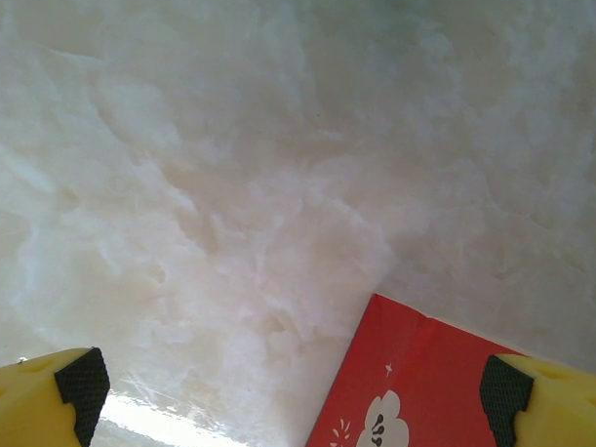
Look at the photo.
| the spot at pixel (90, 113) vs the spot at pixel (555, 301) nearer | The spot at pixel (90, 113) |
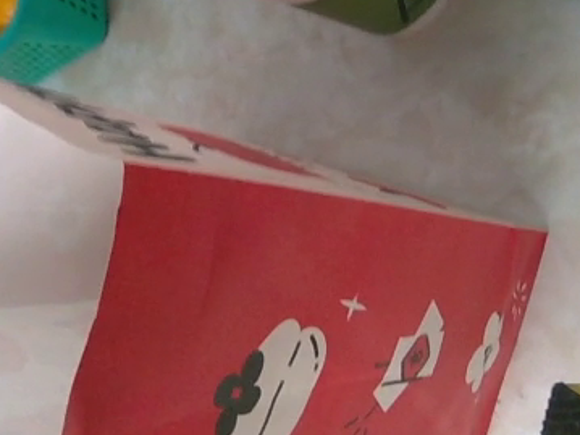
| the spot at pixel (372, 416) vs the spot at pixel (551, 92) nearer | The spot at pixel (372, 416) |
